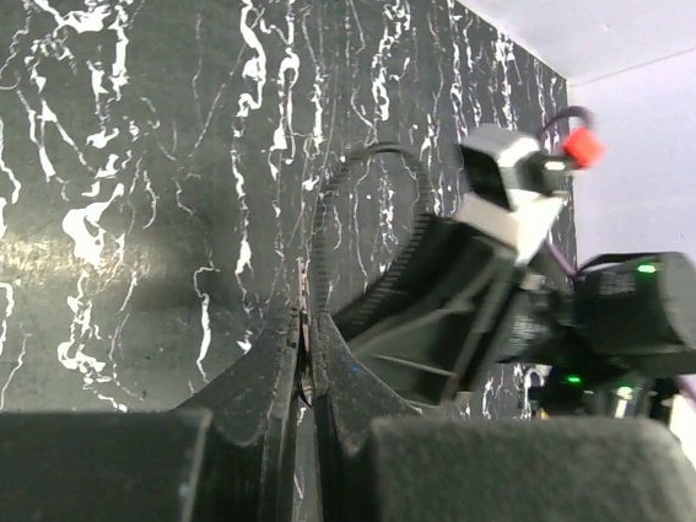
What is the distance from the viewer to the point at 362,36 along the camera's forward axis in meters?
0.549

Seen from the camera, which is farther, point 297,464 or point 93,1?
point 297,464

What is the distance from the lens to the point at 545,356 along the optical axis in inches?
13.74

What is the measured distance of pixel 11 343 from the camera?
0.291 m

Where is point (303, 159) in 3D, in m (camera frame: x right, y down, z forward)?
(-0.040, -0.091, 0.474)

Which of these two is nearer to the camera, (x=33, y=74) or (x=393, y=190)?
(x=33, y=74)

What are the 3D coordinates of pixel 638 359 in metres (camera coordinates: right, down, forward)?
(0.171, 0.058, 0.324)

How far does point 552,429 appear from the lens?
1.35 inches

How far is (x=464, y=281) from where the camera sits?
29.0 cm

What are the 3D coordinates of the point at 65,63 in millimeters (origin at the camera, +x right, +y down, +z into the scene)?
(-180, -126, 323)

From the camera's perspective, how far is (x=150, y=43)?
0.369 m

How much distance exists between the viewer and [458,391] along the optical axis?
305mm

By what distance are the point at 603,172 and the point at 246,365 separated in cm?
100.0

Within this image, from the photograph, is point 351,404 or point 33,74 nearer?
point 351,404

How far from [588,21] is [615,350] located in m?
0.639

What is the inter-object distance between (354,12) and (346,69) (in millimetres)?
66

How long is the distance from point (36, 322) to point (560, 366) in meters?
0.335

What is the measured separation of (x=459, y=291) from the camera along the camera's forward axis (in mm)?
287

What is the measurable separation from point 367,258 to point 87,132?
28.4 cm

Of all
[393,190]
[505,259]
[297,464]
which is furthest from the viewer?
[393,190]

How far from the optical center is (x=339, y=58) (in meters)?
0.520

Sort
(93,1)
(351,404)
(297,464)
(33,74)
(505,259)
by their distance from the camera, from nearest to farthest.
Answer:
1. (351,404)
2. (505,259)
3. (33,74)
4. (93,1)
5. (297,464)

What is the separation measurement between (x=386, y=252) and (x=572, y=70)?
0.620 meters
